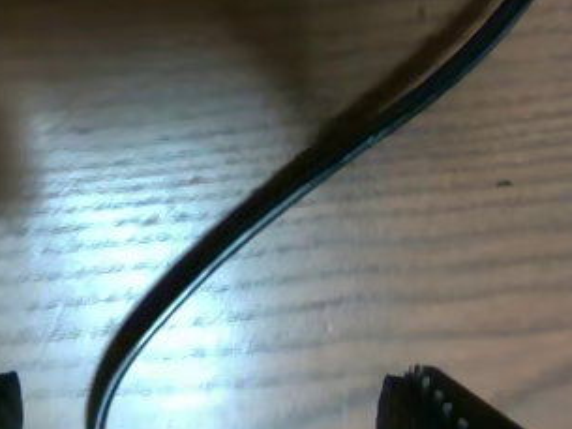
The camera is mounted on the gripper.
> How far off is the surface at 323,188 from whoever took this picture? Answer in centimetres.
about 12.6 cm
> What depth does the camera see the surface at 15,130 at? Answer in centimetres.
about 10.3 cm
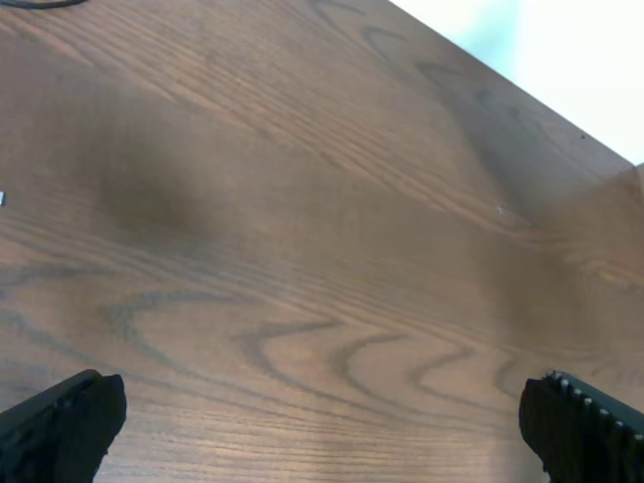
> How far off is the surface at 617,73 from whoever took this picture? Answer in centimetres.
about 78.8 cm
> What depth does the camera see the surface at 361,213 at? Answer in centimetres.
about 50.7 cm
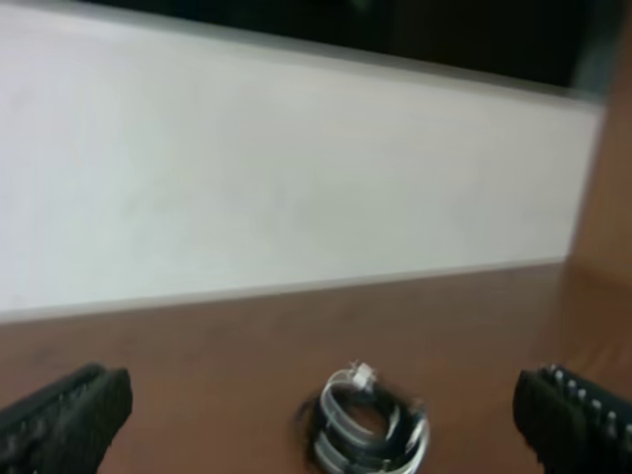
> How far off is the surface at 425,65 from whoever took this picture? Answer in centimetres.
about 73.6 cm
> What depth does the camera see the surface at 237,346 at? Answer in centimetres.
about 52.9 cm
